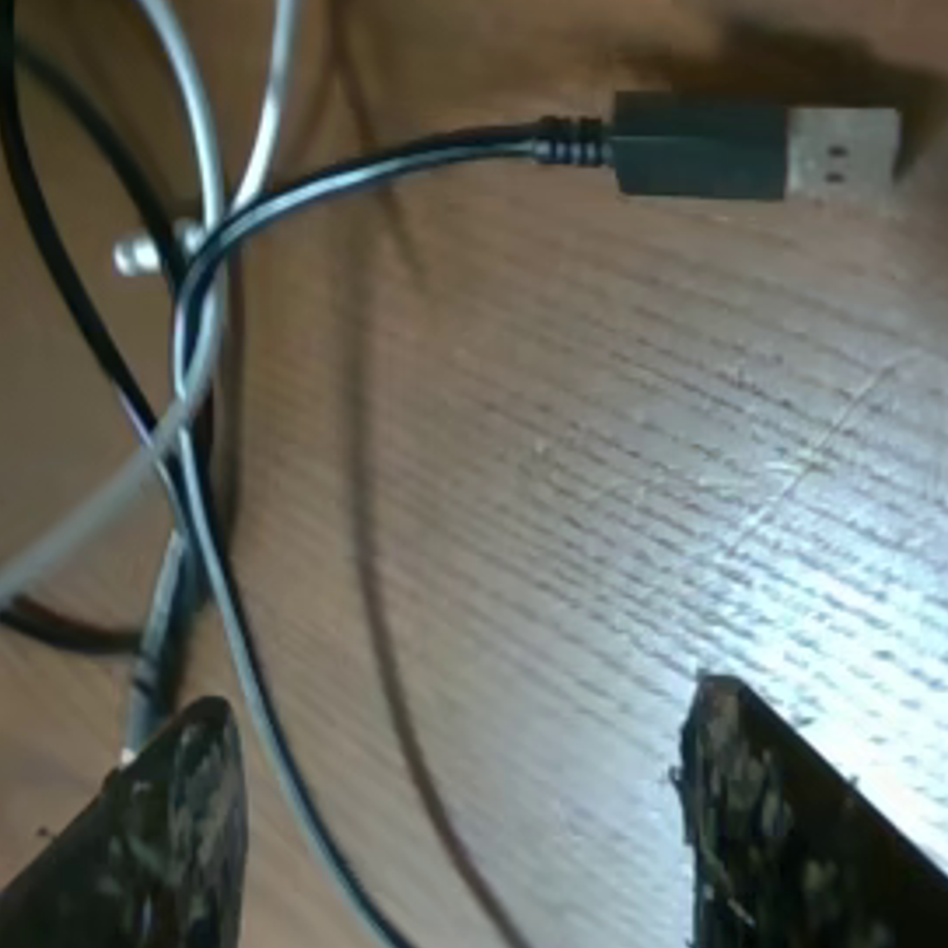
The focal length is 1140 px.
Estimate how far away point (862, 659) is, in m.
0.15
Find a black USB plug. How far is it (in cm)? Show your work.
Location: (715, 152)
Edges: (609, 141), (892, 161)
Apparent size = sqrt((892 - 609)**2 + (161 - 141)**2) = 284 px
Actual size ~ 3.5 cm
Distance = focal length * actual size / apparent size = 1140 * 3.5 / 284 = 14.0 cm
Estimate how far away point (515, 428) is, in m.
0.18
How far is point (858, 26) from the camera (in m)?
0.14
